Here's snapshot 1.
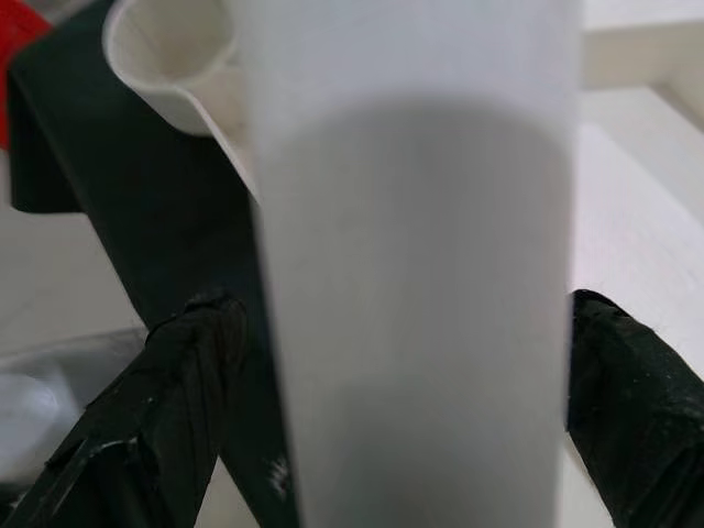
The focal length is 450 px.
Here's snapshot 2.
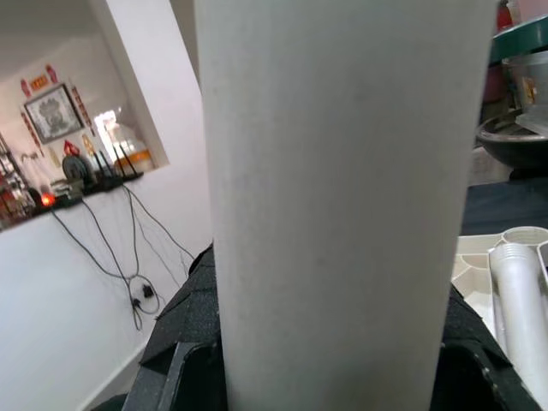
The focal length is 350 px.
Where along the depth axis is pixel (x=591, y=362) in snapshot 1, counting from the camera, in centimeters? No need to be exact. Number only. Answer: 8
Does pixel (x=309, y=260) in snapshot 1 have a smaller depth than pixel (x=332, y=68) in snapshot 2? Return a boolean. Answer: false
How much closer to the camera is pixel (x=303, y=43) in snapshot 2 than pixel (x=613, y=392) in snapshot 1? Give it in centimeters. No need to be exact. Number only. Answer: 3
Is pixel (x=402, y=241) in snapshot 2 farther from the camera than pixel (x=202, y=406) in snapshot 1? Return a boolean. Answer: false
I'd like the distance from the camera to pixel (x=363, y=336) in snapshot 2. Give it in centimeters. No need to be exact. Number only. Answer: 5
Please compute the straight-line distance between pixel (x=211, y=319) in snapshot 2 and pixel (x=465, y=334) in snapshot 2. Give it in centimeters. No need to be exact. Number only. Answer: 5
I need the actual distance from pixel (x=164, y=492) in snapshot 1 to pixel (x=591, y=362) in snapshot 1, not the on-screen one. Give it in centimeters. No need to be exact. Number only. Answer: 7
